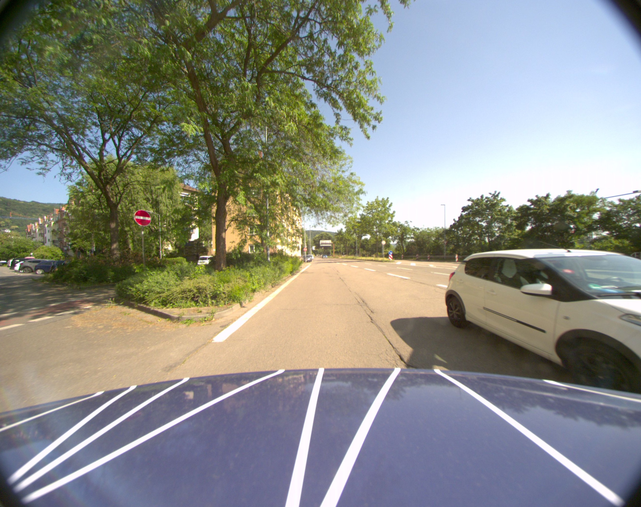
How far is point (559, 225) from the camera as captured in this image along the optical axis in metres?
24.2

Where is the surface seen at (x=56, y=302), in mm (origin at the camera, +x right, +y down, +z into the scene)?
(-9829, 1710, 8346)

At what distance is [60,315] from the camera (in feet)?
21.6

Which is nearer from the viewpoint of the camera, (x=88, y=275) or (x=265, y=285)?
(x=265, y=285)

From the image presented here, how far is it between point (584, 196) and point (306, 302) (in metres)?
32.1

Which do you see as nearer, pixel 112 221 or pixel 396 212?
pixel 112 221

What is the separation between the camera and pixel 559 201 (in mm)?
23467

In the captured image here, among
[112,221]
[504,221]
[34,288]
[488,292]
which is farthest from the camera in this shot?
[504,221]

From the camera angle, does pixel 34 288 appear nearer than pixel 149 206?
Yes

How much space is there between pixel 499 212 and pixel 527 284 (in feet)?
127

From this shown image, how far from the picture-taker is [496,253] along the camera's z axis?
104 feet

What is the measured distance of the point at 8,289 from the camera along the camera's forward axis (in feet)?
39.8

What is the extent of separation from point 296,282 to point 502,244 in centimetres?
3294

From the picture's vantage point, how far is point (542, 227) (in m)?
25.6

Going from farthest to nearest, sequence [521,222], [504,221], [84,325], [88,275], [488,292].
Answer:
[504,221] → [521,222] → [88,275] → [84,325] → [488,292]

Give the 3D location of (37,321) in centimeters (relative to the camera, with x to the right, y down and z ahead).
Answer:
(-759, 174, 601)

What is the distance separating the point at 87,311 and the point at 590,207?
40.8 m

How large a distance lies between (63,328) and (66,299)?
4.99m

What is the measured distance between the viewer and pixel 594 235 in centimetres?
2372

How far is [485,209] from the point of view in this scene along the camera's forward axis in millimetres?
33561

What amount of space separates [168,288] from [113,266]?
10080mm

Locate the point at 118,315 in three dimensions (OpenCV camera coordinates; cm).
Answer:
(-578, 168, 639)

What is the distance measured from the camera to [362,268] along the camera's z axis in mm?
22313
